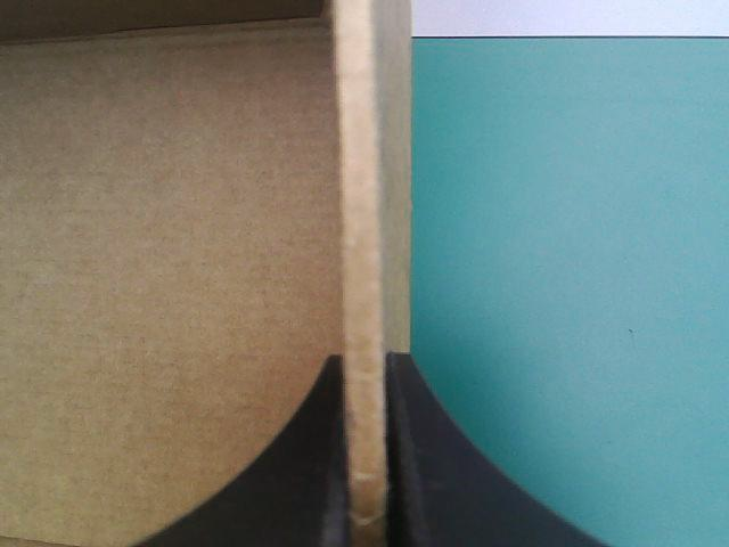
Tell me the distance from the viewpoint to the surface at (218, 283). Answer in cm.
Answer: 18.4 centimeters
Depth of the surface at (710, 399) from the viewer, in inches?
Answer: 12.5 inches
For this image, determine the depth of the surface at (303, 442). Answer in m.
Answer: 0.084 meters
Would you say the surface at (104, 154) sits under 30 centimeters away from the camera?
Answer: yes
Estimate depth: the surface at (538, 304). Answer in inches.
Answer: 14.3 inches
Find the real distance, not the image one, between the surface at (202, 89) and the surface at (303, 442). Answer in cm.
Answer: 13.3 centimeters
